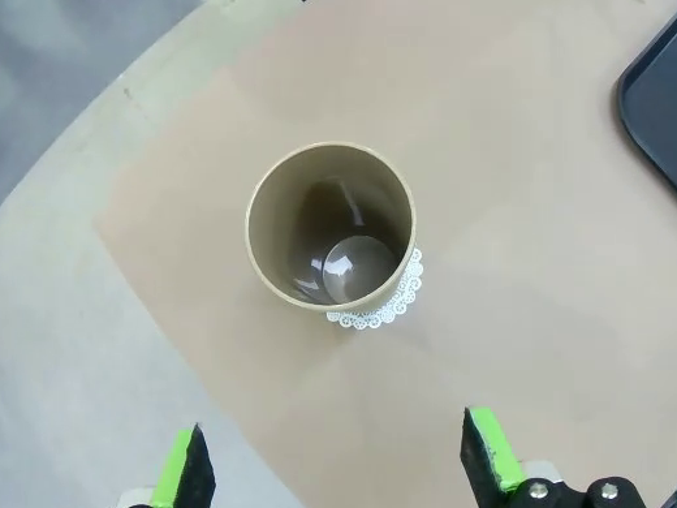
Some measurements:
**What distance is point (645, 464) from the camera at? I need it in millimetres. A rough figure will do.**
316 millimeters

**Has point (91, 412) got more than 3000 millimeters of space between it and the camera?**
no

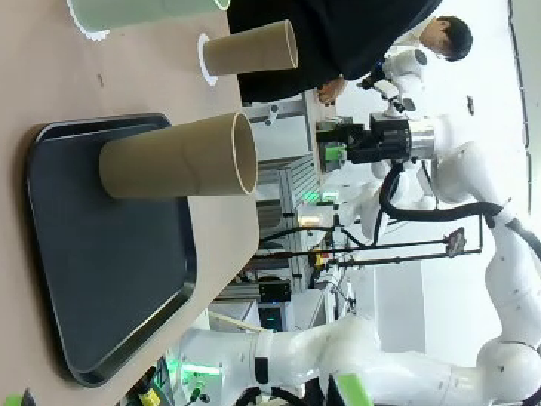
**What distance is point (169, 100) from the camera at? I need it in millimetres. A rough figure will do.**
767 millimeters

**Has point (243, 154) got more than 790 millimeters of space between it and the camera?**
no

